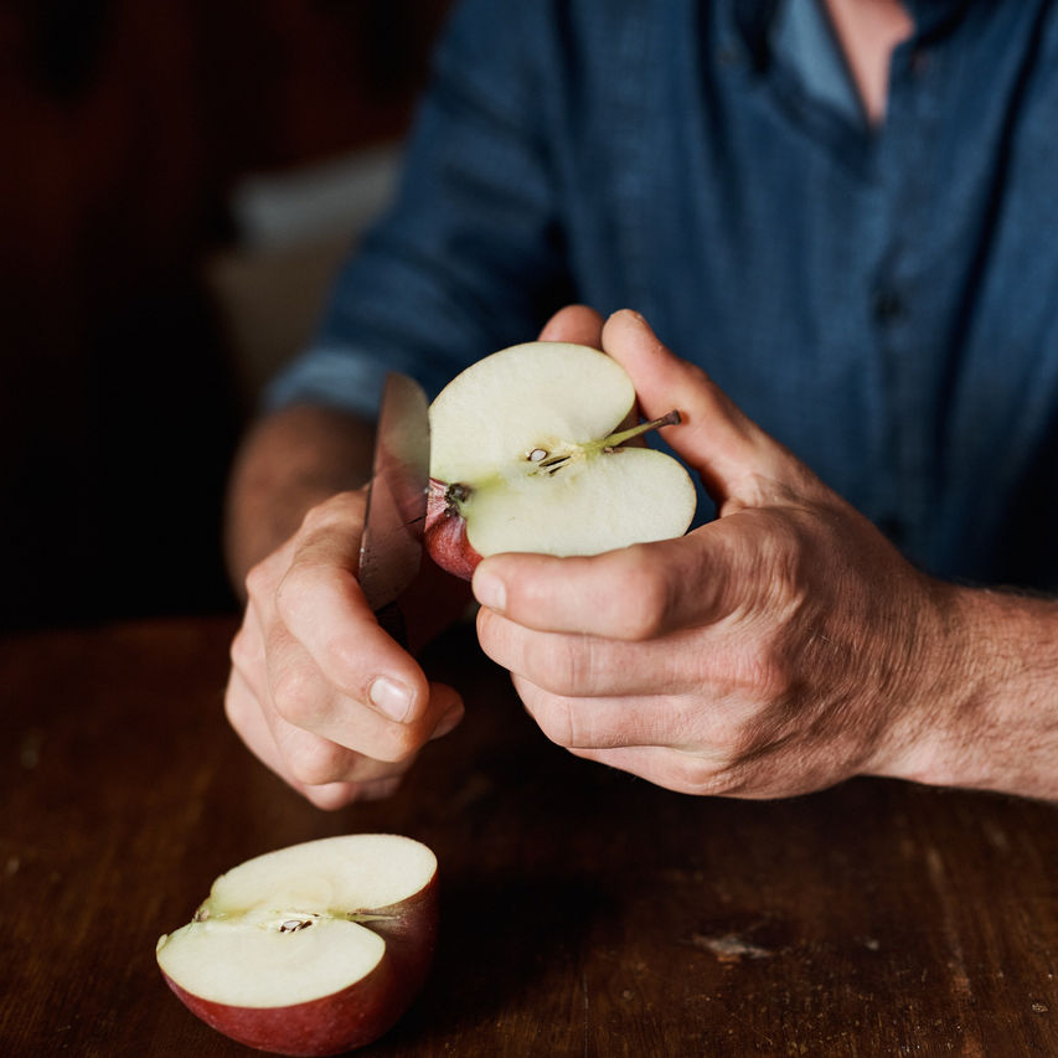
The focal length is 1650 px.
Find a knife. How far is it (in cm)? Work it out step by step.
Pixel: (396, 502)
Opposite edges: (386, 629), (406, 375)
Size in pixels = sqrt((406 - 386)**2 + (629 - 375)**2) = 255 px
Real size ~ 6.6 cm
Distance from the camera = focal length * real size / size in pixels = 1650 * 6.6 / 255 = 42.7 cm
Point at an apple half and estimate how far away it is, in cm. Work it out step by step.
Pixel: (310, 945)
Opposite edges: (180, 996), (434, 892)
Size in pixels = sqrt((434 - 180)**2 + (996 - 892)**2) = 274 px
Real size ~ 7.3 cm
Distance from the camera = focal length * real size / size in pixels = 1650 * 7.3 / 274 = 44.0 cm
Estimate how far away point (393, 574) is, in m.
0.446
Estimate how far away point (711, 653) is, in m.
0.421
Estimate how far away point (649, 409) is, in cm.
45.1
